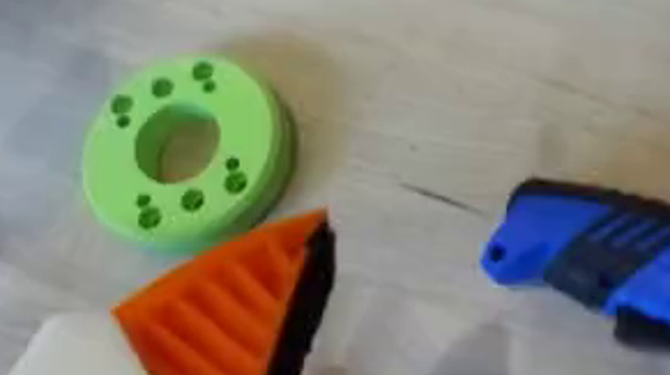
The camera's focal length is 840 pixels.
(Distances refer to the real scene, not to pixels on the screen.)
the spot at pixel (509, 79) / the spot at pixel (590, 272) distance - 11 centimeters
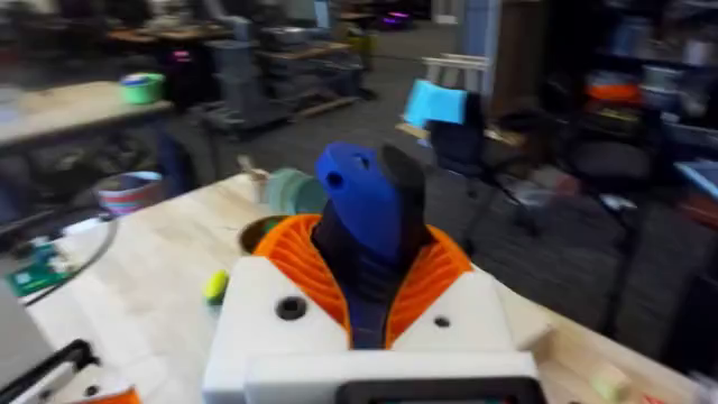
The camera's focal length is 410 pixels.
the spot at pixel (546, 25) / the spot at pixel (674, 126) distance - 138 centimeters
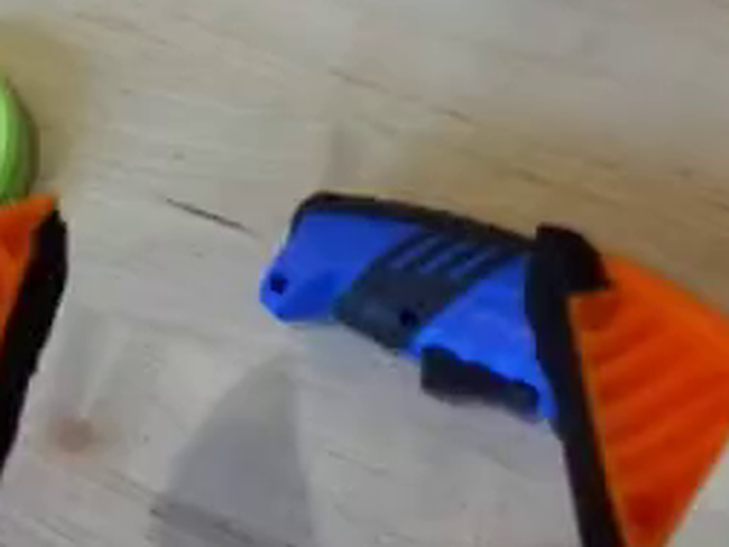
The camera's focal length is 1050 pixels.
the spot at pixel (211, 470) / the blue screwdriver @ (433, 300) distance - 9 centimeters
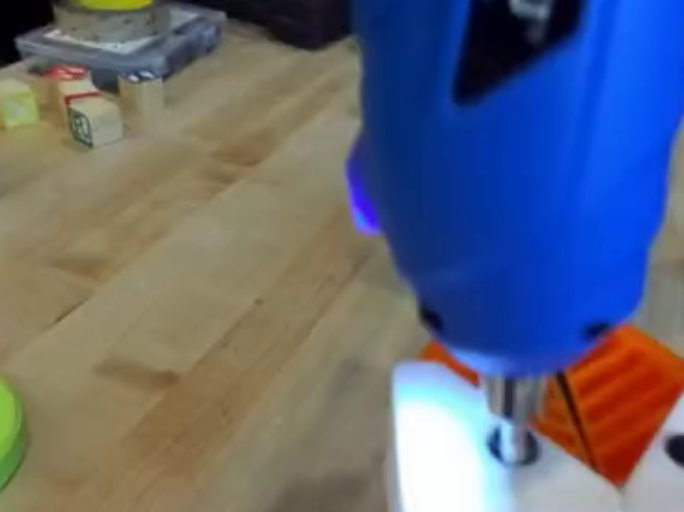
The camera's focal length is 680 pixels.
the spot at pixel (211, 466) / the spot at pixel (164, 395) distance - 5 centimeters
